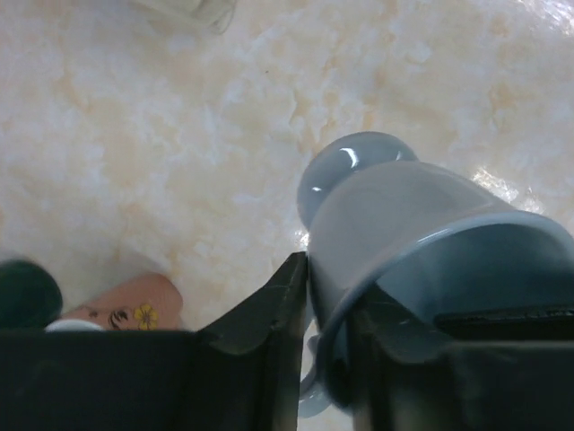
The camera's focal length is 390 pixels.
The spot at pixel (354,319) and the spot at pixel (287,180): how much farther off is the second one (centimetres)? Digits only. 23.5
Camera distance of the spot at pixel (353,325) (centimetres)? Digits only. 9.7
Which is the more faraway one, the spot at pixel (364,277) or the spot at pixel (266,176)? spot at pixel (266,176)
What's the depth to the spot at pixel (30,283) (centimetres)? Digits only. 40.0
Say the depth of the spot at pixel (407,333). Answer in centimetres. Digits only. 7.5
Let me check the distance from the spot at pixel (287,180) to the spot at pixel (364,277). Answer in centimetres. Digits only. 22.7
